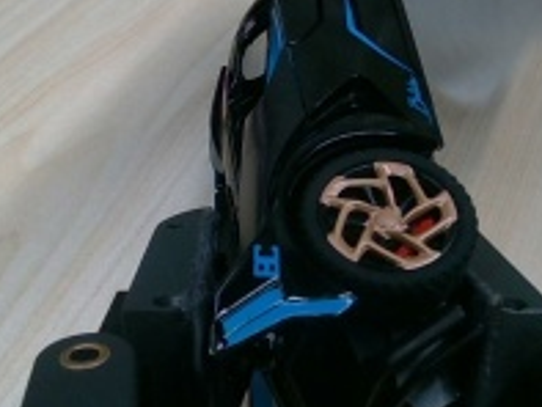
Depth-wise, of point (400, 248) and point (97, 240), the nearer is point (400, 248).
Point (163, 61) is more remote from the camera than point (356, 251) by 12.3 cm.
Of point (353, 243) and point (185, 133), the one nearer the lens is point (353, 243).
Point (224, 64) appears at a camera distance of 19.3 cm.
